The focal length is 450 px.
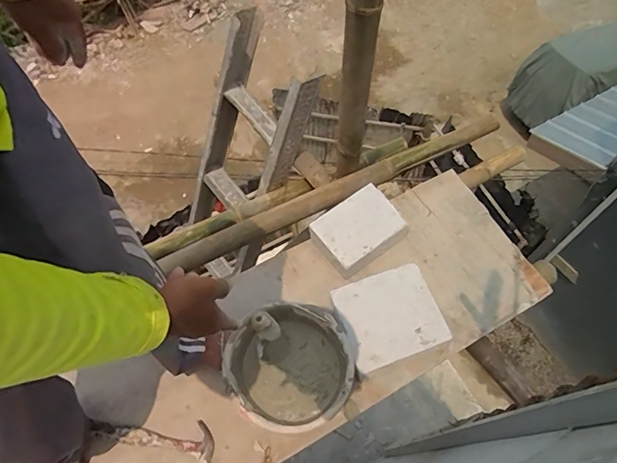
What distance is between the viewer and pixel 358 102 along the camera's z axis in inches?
39.42

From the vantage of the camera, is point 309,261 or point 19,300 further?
point 309,261

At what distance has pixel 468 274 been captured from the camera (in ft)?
3.606

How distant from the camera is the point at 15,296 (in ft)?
1.025

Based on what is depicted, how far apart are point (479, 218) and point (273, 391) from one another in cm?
67.8

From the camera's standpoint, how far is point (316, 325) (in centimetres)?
95.4

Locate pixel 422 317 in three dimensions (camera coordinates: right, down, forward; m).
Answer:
(0.253, 0.189, 0.966)

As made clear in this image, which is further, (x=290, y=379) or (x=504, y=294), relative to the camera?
(x=504, y=294)

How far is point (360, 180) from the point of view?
1.254 metres

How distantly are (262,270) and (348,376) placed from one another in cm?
39.6

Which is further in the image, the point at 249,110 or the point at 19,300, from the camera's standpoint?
the point at 249,110

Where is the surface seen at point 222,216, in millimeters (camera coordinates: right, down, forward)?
(-250, -45, 1383)

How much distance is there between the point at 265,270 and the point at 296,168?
15.67 inches

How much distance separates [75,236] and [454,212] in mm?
920

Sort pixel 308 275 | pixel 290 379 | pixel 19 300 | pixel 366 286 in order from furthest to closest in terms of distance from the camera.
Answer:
1. pixel 308 275
2. pixel 366 286
3. pixel 290 379
4. pixel 19 300

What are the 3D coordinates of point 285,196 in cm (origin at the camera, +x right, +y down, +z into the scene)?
(-6.6, -11.0, 141.1)

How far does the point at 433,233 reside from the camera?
1151mm

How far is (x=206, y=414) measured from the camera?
97.9 centimetres

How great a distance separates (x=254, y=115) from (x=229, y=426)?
2.878 feet

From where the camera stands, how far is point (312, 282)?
1114 millimetres

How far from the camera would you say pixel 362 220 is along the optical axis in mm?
1102

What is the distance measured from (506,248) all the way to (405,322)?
1.188ft

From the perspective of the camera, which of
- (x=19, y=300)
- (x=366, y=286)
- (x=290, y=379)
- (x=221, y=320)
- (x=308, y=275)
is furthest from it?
(x=308, y=275)
